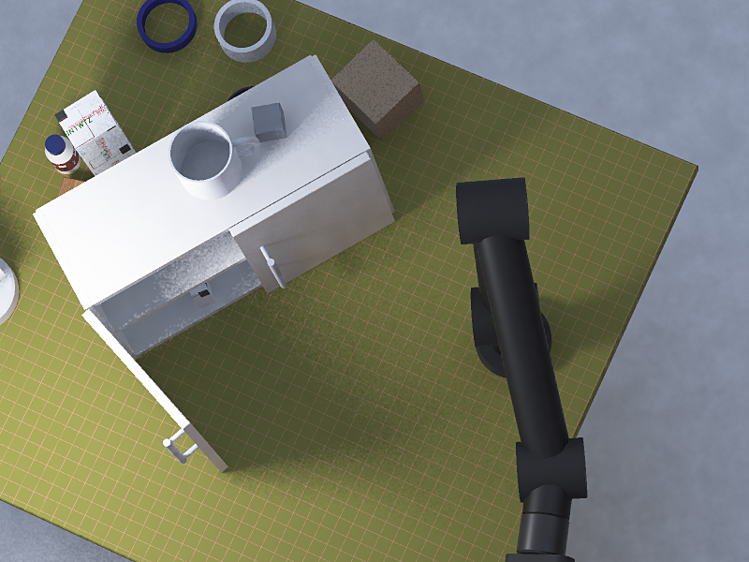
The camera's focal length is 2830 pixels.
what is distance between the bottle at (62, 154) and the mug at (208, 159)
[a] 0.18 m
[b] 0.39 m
[b]
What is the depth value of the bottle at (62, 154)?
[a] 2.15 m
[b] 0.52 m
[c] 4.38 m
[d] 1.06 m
[c]
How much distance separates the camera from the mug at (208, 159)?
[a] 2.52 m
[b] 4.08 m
[b]
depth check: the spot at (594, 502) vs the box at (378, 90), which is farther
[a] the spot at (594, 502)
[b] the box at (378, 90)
[a]
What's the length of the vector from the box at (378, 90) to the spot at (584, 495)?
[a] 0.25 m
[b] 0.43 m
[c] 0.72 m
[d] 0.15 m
[c]
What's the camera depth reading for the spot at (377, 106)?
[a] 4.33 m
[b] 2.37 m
[a]
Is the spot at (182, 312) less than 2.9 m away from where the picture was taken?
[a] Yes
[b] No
[b]
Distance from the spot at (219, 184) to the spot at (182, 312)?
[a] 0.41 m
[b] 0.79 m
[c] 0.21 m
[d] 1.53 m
[a]
